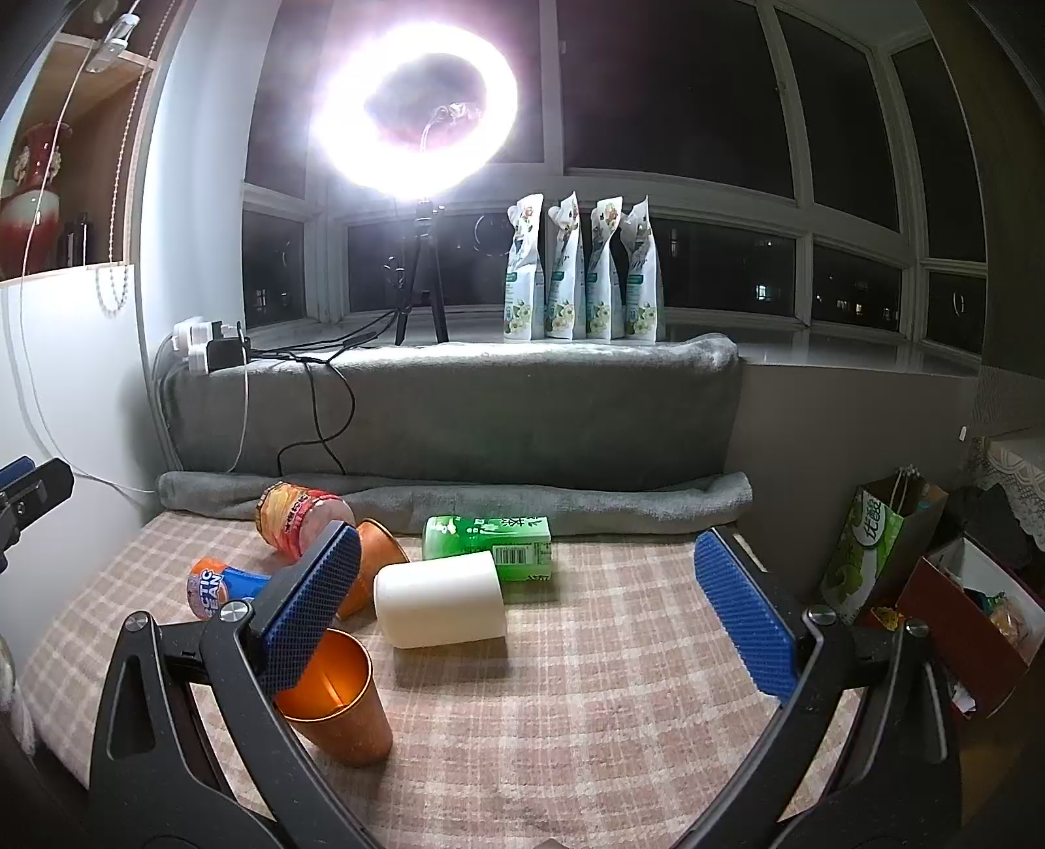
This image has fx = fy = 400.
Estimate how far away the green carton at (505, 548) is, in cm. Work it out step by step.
Physical span ~ 11.3 cm
Edges: (422, 547), (550, 549)
Span in the image = sqrt((550 - 422)**2 + (549 - 547)**2) = 128 px
Distance from the camera = focal length * physical span / span in the image = 400 * 11.3 / 128 = 35.3 cm
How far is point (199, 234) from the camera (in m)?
0.52
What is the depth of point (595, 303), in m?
0.59
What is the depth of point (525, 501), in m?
0.43
